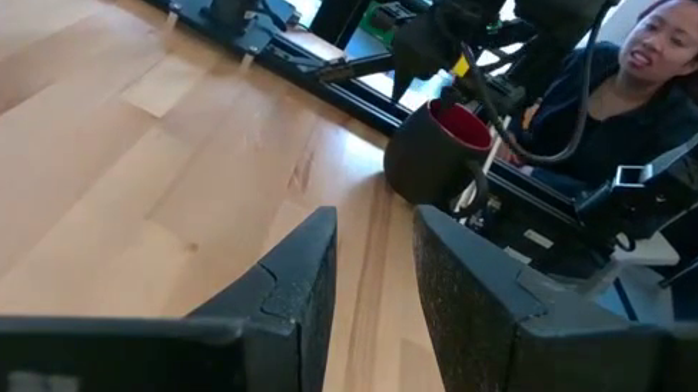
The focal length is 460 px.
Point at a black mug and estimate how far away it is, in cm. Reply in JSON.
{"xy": [438, 146], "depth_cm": 50.2}
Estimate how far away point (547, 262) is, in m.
0.696
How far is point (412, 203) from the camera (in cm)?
55.7
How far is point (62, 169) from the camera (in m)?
0.361
